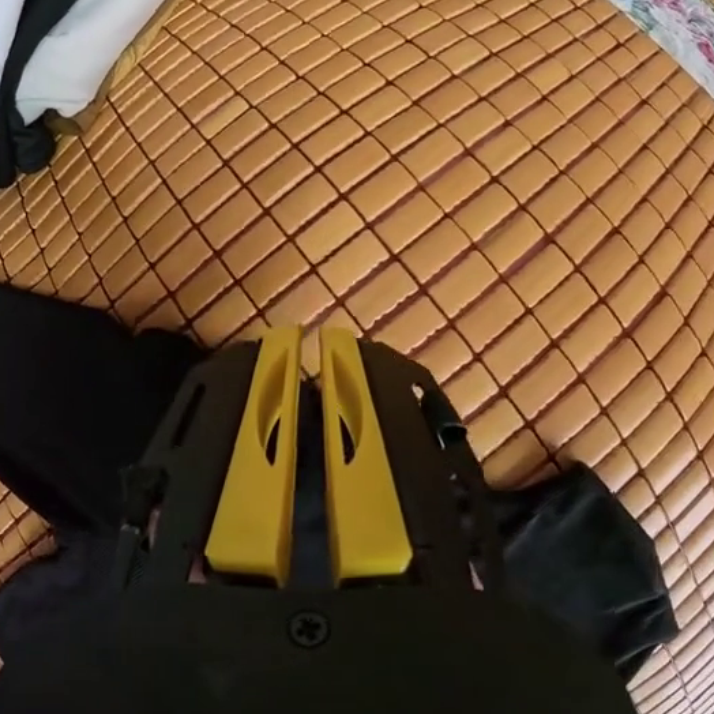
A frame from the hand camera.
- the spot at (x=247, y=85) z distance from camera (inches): 9
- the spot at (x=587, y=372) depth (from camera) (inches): 8
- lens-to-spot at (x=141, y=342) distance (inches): 8
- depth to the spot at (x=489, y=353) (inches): 8
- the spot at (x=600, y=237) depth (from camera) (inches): 8
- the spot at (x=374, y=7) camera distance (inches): 9
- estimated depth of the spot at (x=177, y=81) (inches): 9
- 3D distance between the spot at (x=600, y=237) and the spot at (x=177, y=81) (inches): 12
